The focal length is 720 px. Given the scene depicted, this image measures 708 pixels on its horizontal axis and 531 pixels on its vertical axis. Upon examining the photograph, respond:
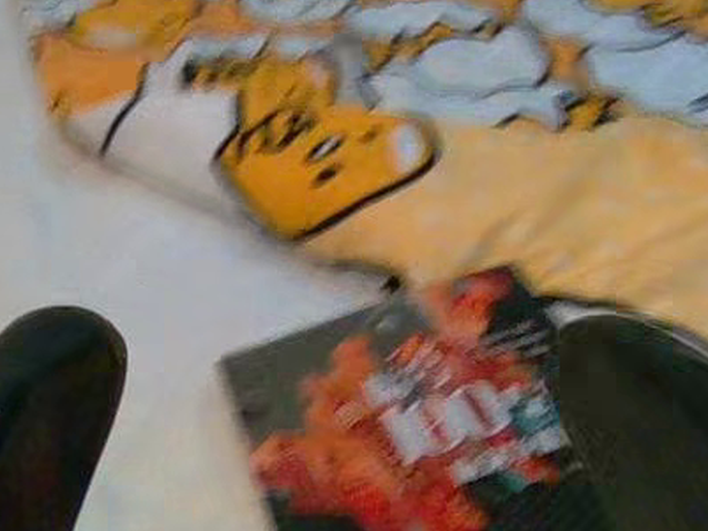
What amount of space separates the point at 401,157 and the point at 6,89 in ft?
1.138

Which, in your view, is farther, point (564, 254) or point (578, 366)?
point (564, 254)

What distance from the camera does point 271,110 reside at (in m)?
0.401

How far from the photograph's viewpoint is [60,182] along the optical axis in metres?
0.427

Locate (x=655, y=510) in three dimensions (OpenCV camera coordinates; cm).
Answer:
(3.4, 2.8, 8.2)

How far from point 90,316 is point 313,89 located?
1.375 feet

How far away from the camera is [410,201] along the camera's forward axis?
1.141ft

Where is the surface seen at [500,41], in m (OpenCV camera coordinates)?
(0.111, -0.172, 0.564)

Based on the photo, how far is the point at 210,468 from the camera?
26.4 cm

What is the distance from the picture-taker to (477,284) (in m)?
0.314

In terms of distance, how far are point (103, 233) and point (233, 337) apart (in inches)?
4.69

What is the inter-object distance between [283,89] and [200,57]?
9.0 cm

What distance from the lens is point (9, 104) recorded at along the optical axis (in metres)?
0.512

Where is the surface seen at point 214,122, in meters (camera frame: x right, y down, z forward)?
(-0.079, -0.080, 0.394)

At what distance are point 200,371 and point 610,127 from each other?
296 millimetres

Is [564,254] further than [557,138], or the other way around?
[557,138]

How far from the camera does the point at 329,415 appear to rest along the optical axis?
0.882ft

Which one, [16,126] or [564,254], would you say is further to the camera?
[16,126]

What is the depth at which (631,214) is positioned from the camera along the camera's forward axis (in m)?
0.340

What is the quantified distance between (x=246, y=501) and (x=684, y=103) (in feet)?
1.263

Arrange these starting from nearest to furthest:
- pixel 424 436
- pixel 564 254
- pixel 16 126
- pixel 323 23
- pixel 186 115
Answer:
1. pixel 424 436
2. pixel 564 254
3. pixel 186 115
4. pixel 16 126
5. pixel 323 23

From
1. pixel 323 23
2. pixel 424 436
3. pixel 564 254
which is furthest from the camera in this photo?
pixel 323 23

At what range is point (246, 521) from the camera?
0.247 metres
